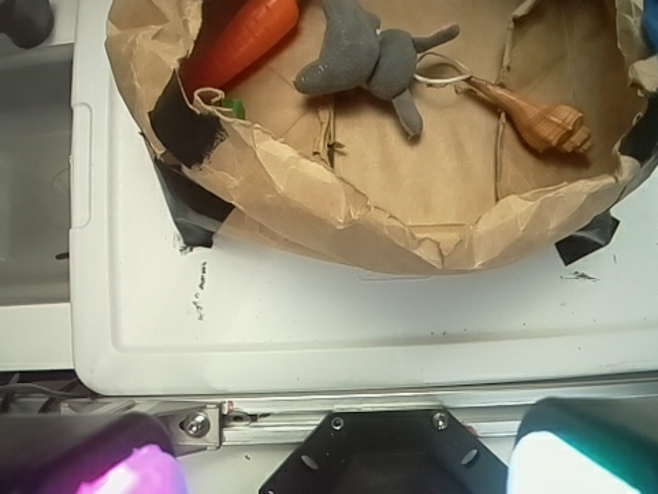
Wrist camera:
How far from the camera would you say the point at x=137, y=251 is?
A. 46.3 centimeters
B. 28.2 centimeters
B. 28.2 centimeters
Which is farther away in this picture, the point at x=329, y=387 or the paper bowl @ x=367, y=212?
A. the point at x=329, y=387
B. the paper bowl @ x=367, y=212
A. the point at x=329, y=387
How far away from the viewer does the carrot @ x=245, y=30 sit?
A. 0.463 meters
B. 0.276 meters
B. 0.276 meters
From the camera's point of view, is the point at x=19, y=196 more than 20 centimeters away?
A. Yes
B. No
A. Yes
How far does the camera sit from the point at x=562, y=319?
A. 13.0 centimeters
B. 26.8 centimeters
B. 26.8 centimeters
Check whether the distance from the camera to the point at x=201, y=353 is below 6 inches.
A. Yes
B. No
B. No
